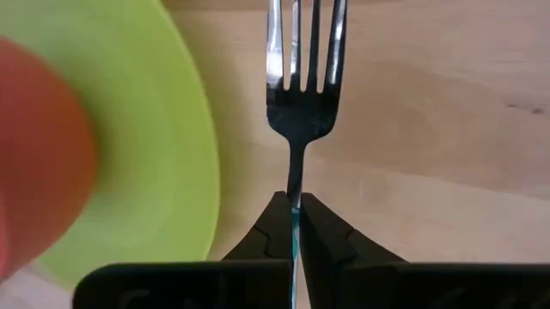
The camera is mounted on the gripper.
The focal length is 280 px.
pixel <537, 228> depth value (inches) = 4.8
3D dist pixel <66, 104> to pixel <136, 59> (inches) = 2.0
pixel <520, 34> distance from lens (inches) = 4.3
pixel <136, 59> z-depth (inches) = 6.6
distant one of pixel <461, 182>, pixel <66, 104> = pixel <66, 104>
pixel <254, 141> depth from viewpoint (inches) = 6.4
